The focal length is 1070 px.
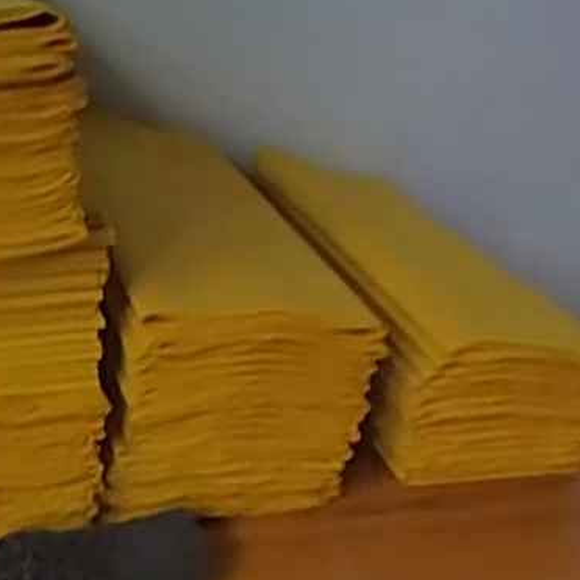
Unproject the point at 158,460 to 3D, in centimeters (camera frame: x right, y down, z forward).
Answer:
(-6.7, 8.7, 53.9)

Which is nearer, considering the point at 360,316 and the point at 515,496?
the point at 360,316

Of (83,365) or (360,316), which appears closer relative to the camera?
(83,365)

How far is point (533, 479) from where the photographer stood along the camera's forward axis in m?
0.643

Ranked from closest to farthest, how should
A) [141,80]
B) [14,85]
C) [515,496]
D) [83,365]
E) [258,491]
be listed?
[14,85] < [83,365] < [258,491] < [515,496] < [141,80]

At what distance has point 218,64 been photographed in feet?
2.186

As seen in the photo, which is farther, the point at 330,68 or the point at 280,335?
the point at 330,68

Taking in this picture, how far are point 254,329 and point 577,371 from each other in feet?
0.678

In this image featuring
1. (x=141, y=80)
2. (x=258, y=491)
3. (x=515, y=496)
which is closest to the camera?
(x=258, y=491)

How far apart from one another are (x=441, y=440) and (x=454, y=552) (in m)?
0.069

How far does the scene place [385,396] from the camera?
0.624m

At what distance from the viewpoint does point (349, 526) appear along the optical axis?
0.579 metres

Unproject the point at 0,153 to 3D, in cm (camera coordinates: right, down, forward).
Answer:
(-11.8, -5.6, 43.0)

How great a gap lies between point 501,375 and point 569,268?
0.426 metres

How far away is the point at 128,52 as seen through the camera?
0.720 meters

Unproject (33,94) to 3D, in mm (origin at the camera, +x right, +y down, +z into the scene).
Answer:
(-100, -77, 414)

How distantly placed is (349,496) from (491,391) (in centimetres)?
9.9

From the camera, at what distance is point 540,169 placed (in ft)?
2.761

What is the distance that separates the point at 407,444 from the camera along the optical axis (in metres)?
0.610

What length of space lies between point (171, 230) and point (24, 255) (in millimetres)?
170

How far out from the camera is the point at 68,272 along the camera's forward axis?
0.484 metres

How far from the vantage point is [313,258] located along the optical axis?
1.993 ft

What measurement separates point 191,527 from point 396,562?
0.110 m
